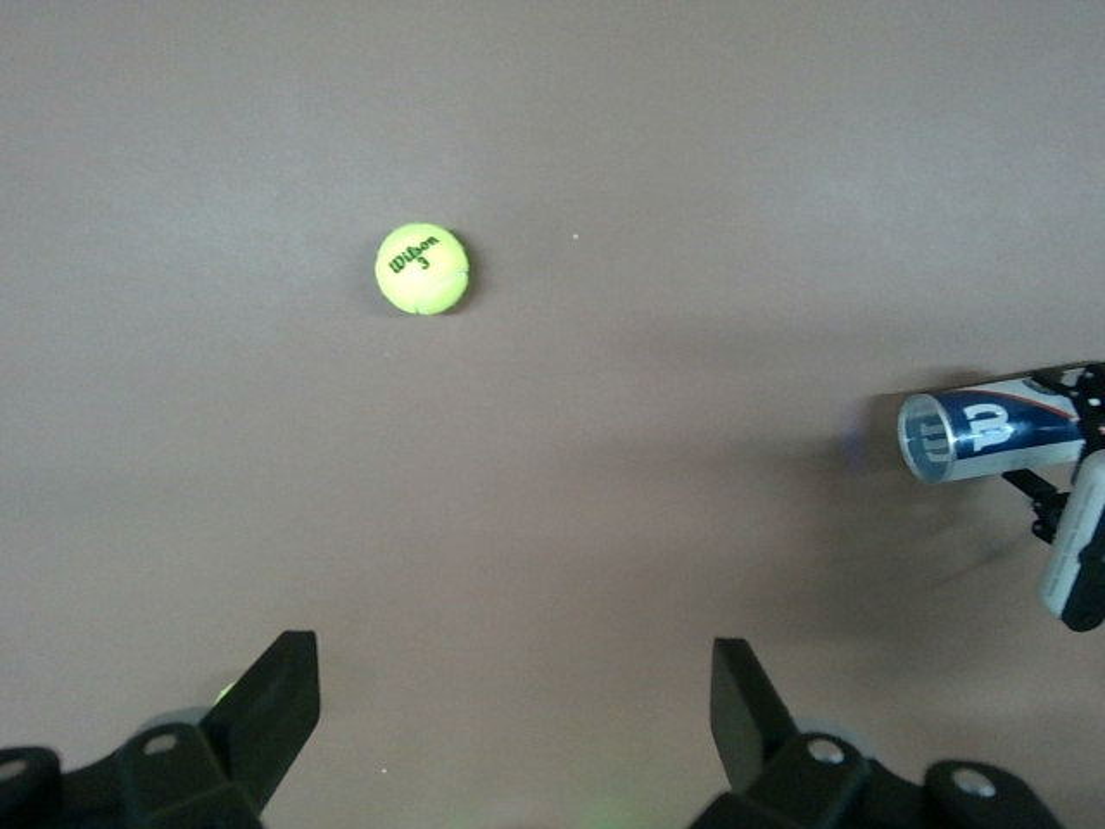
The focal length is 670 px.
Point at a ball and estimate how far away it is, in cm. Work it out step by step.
Location: (423, 270)
Opposite edges: (373, 269), (470, 269)
Size in pixels = 470 - 373 = 97 px
Physical size: about 7.1 cm
Distance = focal length * physical size / size in pixels = 670 * 7.1 / 97 = 49.0 cm
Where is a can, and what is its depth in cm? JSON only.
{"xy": [983, 430], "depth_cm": 49.6}
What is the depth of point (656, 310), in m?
0.56
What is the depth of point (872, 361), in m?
0.58
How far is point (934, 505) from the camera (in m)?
0.61
